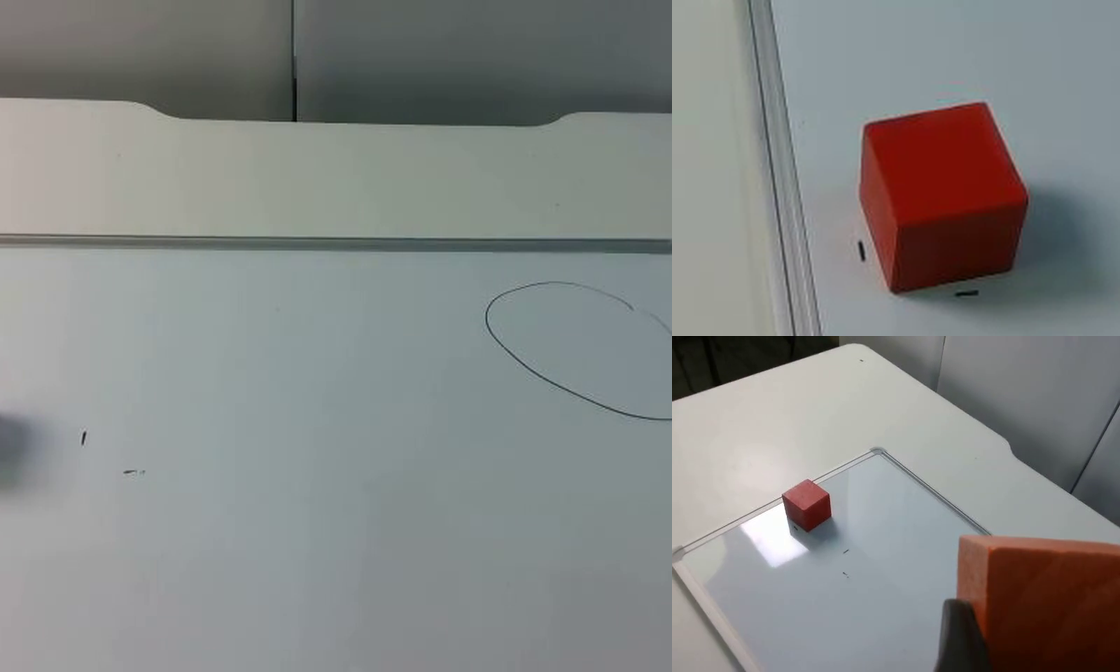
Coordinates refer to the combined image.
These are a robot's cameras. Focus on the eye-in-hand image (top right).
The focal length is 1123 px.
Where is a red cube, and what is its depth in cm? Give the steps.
Position in the image: (942, 195)
Endpoints: (926, 112), (960, 280)
Apparent size = sqrt((960 - 926)**2 + (280 - 112)**2) = 171 px
Real size ~ 6.6 cm
Distance from the camera = focal length * real size / apparent size = 1123 * 6.6 / 171 = 43.3 cm
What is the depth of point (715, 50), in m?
0.53
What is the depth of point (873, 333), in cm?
42.6
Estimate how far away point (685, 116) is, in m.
0.50
